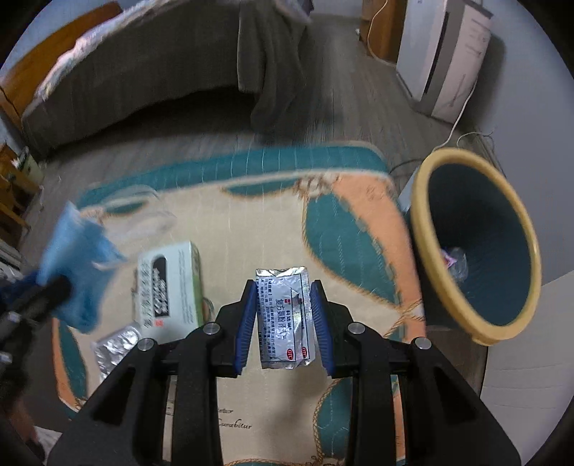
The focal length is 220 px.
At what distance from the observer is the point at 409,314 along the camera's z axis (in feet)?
0.56

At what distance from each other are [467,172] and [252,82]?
1.742ft

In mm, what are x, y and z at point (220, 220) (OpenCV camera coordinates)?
(-69, -15, 233)

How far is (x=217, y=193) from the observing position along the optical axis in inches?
9.61

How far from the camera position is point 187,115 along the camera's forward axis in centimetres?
71.7

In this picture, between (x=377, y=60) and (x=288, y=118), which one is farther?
(x=377, y=60)

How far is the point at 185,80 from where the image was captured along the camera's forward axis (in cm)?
51.0

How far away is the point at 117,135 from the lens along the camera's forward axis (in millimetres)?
737

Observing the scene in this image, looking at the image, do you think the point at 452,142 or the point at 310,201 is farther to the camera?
the point at 452,142

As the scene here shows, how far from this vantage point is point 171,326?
0.564 feet

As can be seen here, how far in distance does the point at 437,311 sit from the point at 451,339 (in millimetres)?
306

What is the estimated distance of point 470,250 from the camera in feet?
1.02

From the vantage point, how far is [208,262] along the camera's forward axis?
216mm

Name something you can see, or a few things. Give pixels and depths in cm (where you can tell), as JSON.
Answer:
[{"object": "foil packet", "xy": [285, 319], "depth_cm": 11.1}, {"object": "bin", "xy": [477, 244]}]

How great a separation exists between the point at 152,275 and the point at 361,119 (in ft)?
2.43

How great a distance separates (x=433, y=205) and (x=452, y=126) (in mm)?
728

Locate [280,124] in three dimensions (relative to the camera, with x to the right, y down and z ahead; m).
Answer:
(-0.011, -0.350, 0.643)
